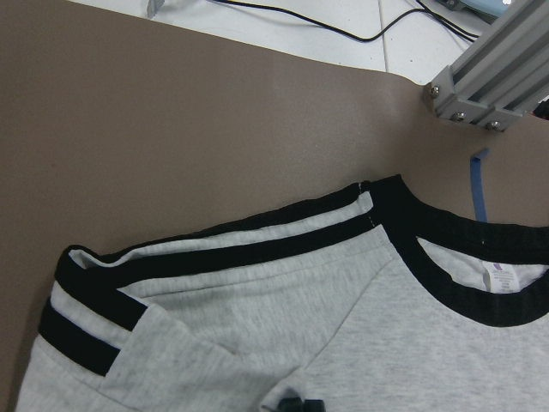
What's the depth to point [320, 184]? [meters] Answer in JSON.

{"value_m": 0.255}

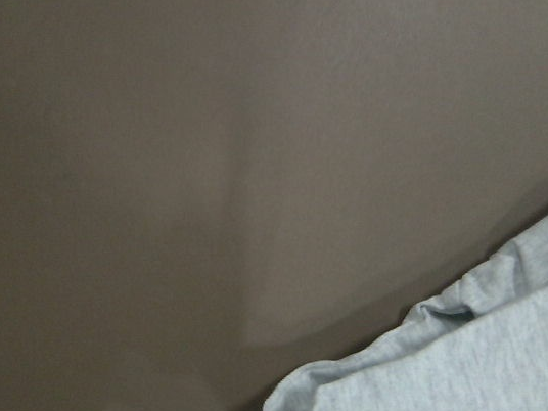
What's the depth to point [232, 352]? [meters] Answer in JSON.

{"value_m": 0.158}

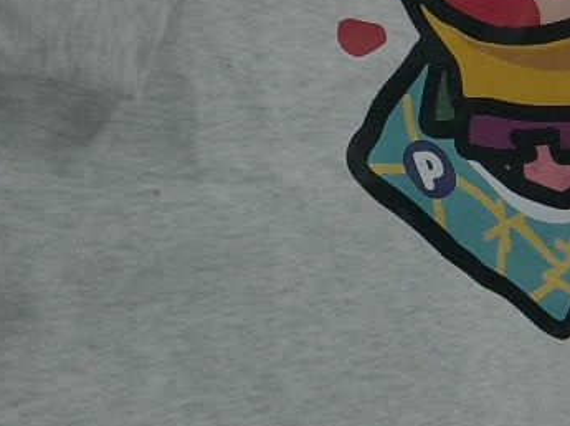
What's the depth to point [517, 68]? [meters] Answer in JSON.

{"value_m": 0.340}

